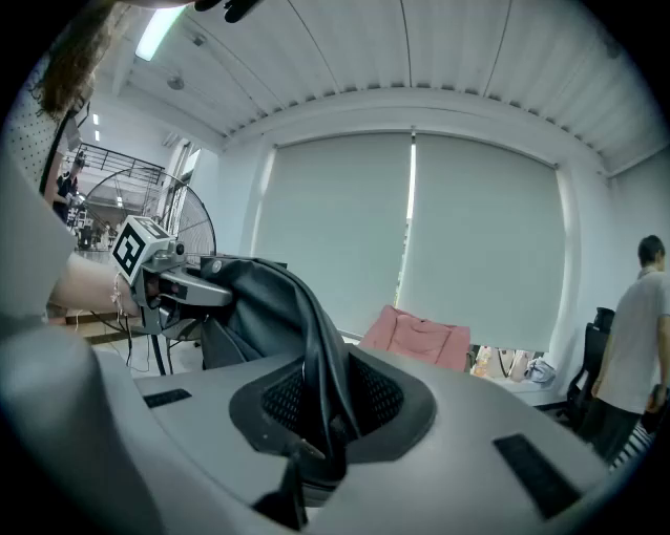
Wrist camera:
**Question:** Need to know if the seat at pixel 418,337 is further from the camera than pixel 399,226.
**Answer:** Nope.

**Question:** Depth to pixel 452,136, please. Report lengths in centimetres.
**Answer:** The depth is 104.4 centimetres.

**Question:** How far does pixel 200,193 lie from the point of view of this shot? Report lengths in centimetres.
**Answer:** It's 213.3 centimetres away.

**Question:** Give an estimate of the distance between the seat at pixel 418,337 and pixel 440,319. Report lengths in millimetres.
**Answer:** About 379 millimetres.

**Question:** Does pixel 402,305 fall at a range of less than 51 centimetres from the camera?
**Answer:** Nope.

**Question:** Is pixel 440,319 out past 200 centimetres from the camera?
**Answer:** Nope.

